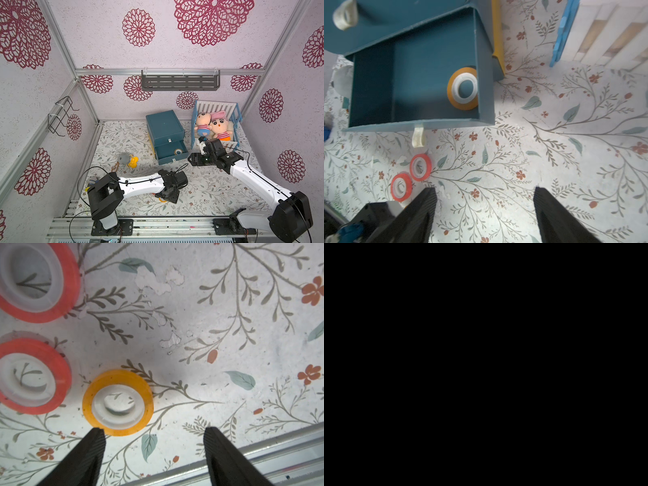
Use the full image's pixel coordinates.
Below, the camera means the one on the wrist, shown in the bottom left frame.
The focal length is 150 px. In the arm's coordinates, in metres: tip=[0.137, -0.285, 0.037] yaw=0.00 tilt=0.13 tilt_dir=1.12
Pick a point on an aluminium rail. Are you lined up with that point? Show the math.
Aluminium rail: pixel (304, 438)
Where the gripper would land: (156, 402)
Error right in the image ≈ 0.149 m
Error up in the image ≈ -0.051 m
Image right, in the arm's axes = (cos(yaw), sin(yaw)) = (cos(0.00), sin(0.00)) = (1.000, 0.000)
Image up, in the arm's axes = (-sin(yaw), cos(yaw)) = (0.000, 1.000)
Move = error right · image right + error up · image up = 0.149 · (1.000, 0.000) + (-0.051) · (0.000, 1.000) = (0.149, -0.051) m
Goal = tip + move = (0.137, -0.285) + (0.149, -0.051) = (0.286, -0.336) m
Length of the move = √(0.149² + (-0.051)²) = 0.157 m
Lined up (within 0.02 m)? 0.157 ≥ 0.02, so no
